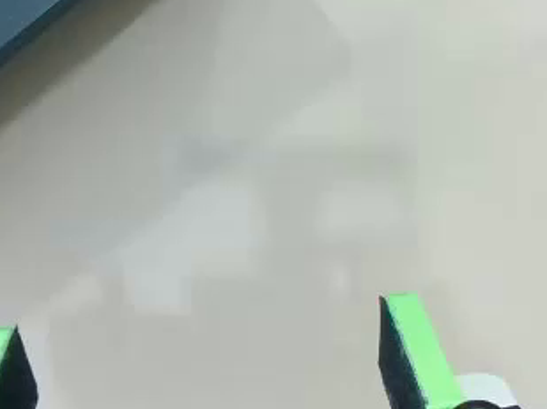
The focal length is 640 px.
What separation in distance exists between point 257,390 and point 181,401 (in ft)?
0.100

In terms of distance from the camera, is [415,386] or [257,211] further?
[257,211]

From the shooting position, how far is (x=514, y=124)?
0.242m

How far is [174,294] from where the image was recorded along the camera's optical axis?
0.247 meters

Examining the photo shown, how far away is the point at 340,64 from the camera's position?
0.245 m

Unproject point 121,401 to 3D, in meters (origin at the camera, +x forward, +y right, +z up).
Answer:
(0.248, -0.060, -0.081)

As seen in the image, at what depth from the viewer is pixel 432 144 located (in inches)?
9.59

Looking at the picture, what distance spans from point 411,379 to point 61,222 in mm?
175

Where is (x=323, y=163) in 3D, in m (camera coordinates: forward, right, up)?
(0.245, 0.019, 0.015)

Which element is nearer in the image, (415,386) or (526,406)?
(415,386)

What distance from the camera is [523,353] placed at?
242mm

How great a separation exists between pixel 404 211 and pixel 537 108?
6.8 cm

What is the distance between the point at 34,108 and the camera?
0.820ft

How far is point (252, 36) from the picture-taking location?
0.809 feet

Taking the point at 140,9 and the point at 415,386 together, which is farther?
the point at 140,9

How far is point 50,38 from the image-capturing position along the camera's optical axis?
0.249 metres

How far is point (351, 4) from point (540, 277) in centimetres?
13.2

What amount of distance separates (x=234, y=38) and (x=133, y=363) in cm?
13.6

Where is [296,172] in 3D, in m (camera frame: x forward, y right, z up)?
(0.246, 0.009, 0.012)

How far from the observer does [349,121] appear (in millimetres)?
245

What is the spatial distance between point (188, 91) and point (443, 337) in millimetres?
139
